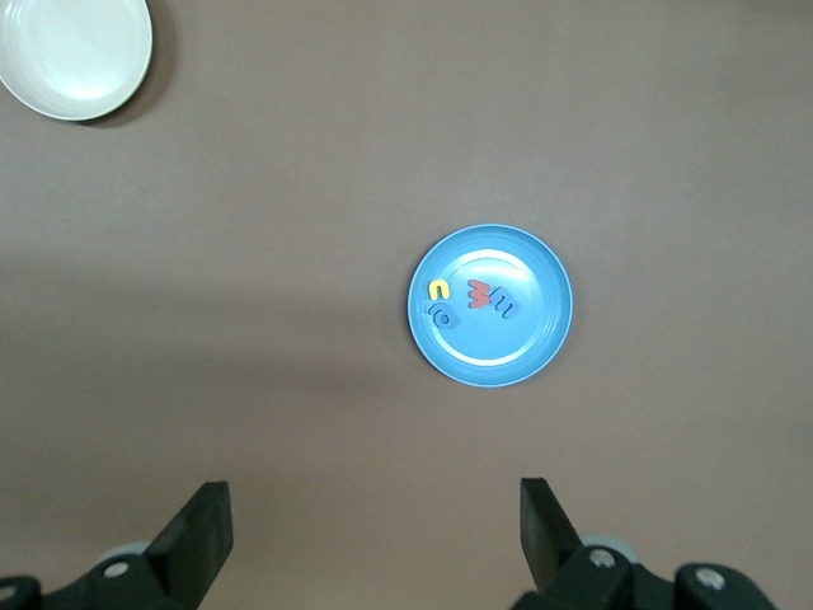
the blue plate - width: 7.8 inches
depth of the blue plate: 24.0 inches
